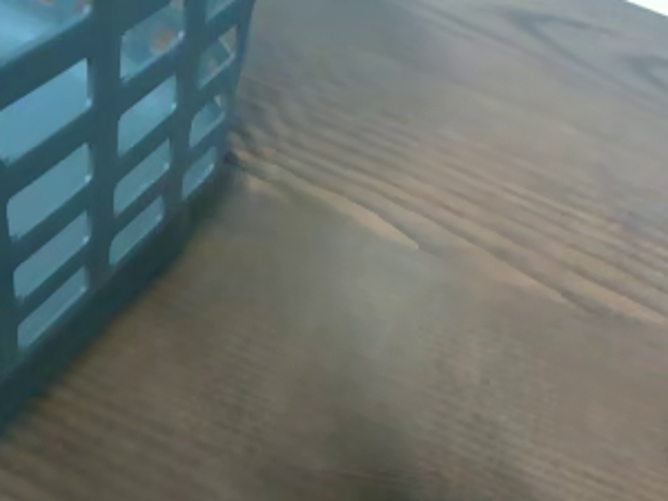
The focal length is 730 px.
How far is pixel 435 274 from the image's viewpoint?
311 mm

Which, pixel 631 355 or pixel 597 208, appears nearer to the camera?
pixel 631 355

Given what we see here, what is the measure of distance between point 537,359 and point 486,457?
54mm

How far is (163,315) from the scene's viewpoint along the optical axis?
27.5 cm

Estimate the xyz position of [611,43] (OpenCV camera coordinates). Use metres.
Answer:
(0.193, -0.145, 0.494)

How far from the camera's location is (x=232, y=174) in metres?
0.335

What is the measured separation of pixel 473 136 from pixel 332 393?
184 millimetres

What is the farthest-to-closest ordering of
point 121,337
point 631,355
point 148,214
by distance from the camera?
1. point 631,355
2. point 121,337
3. point 148,214

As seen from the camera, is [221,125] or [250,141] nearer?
[221,125]

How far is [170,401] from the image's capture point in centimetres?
25.0

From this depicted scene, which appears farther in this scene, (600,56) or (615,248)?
(600,56)

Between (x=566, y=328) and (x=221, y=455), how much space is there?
0.154 meters

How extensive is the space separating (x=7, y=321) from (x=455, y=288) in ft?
0.581

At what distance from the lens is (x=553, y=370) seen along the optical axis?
0.284 metres

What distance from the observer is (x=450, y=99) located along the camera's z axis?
0.407m

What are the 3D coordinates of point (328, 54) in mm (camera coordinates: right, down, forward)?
(-2, -109, 418)

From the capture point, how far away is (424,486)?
0.240 m

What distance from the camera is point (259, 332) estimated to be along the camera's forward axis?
0.276 metres

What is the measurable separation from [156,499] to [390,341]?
103 millimetres

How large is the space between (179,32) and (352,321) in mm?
132

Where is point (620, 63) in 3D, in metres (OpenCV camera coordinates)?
(0.193, -0.126, 0.475)

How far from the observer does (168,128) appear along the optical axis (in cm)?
21.5

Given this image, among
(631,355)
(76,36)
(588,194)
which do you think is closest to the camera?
(76,36)
